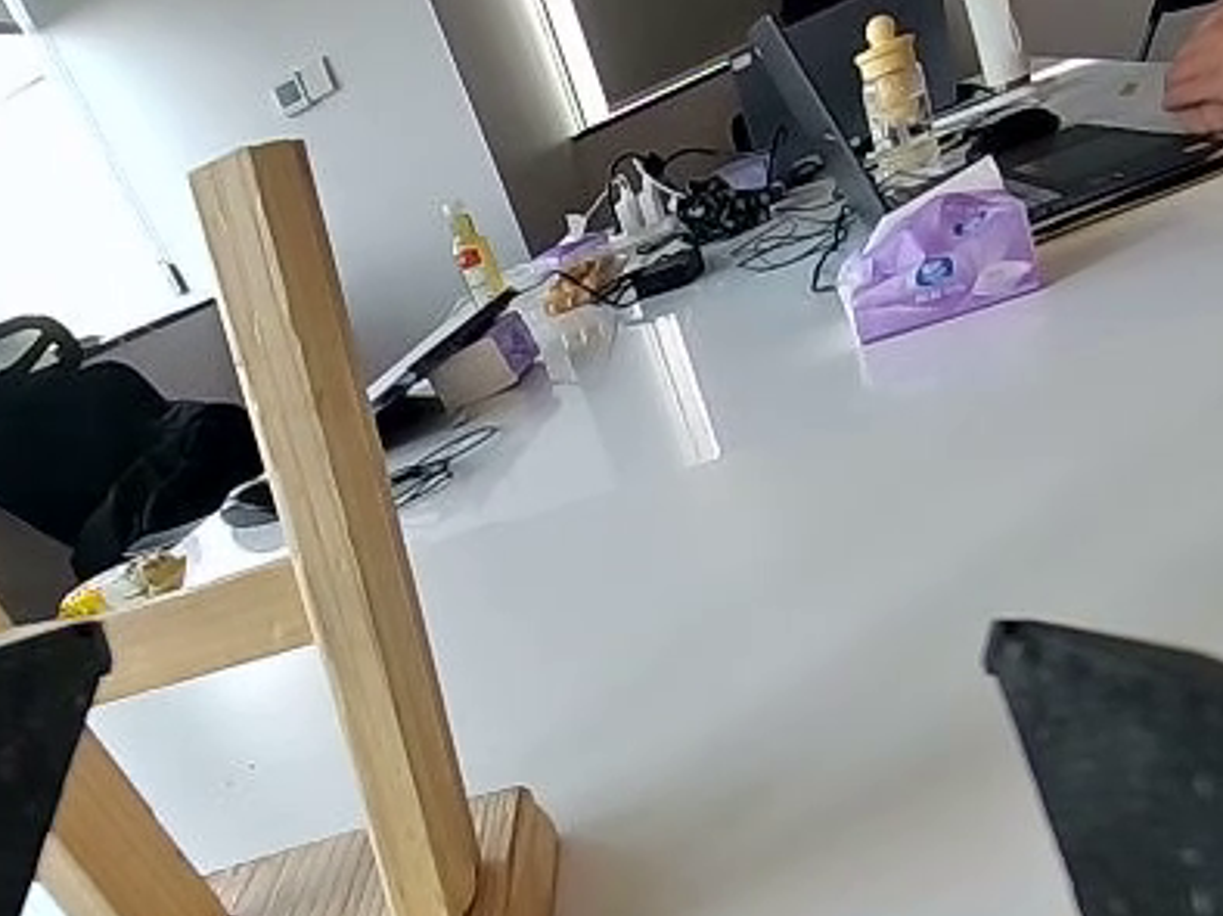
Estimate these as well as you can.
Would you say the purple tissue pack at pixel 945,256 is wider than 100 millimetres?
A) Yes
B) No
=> B) No
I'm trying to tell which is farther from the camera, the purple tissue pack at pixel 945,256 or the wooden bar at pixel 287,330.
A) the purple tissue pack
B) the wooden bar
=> A) the purple tissue pack
